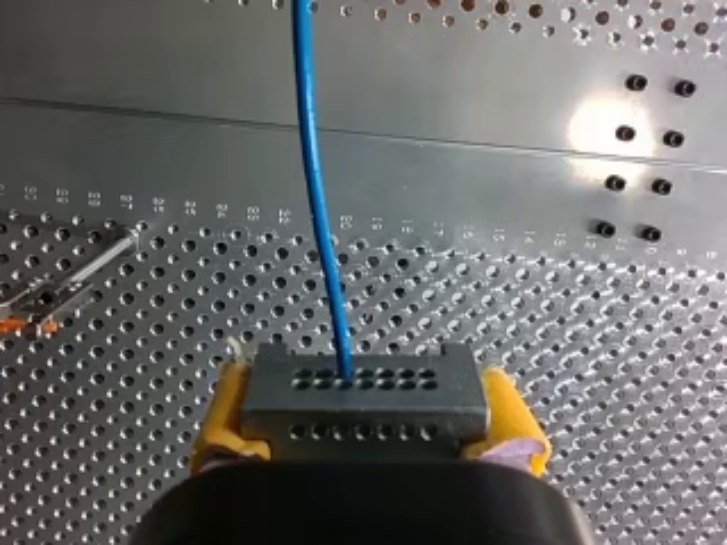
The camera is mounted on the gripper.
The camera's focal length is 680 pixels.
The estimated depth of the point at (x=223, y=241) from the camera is 44.3cm.
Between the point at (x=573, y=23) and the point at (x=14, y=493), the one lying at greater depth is the point at (x=14, y=493).
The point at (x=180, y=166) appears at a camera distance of 42.9cm.
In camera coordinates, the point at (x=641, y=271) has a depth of 45.4cm.
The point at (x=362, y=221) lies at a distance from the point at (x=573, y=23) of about 17.1cm.
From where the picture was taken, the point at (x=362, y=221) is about 44.1cm away.
